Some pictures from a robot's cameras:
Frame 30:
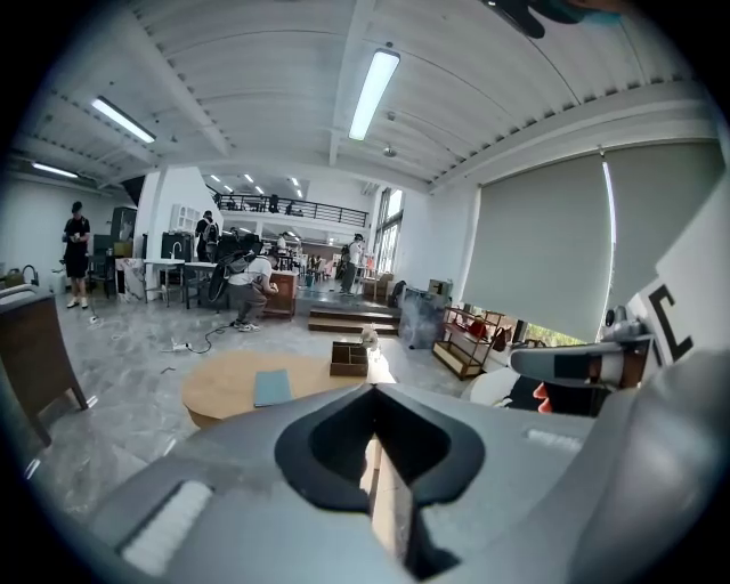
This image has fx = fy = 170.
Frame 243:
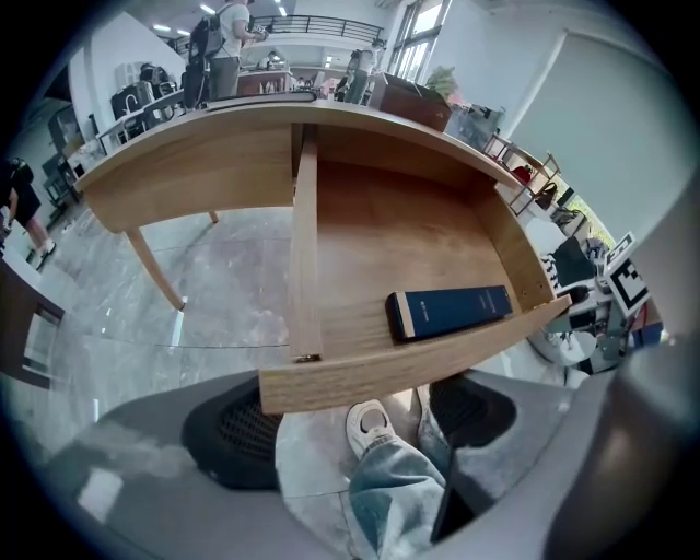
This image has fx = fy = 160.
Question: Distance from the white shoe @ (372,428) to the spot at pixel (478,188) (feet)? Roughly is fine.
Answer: 2 feet.

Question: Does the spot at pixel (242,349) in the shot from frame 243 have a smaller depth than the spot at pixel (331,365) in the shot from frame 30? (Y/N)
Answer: Y.

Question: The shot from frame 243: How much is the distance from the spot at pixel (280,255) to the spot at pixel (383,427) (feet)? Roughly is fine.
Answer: 2 feet.

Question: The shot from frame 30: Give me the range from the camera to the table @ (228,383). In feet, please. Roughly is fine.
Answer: 2 feet.

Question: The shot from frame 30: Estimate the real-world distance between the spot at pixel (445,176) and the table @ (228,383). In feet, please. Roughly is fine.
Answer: 11 feet.

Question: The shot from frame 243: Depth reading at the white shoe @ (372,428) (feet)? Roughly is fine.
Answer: 1 foot.

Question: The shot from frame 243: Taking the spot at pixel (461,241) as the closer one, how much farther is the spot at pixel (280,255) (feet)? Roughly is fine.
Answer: 1 foot.

